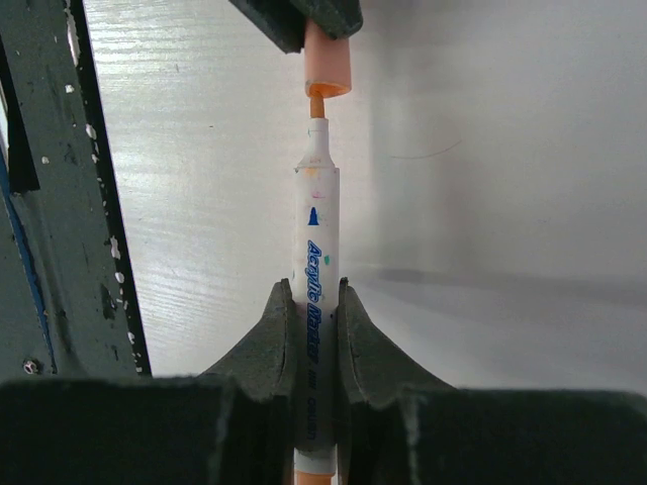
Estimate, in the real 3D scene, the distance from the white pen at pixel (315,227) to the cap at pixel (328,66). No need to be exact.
41 millimetres
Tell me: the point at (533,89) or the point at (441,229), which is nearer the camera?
the point at (533,89)
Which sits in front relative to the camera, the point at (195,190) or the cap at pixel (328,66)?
the cap at pixel (328,66)
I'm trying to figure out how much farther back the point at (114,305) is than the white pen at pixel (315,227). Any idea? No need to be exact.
96 millimetres
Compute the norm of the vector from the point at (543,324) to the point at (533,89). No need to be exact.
73 millimetres
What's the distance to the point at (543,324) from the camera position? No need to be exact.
140 millimetres
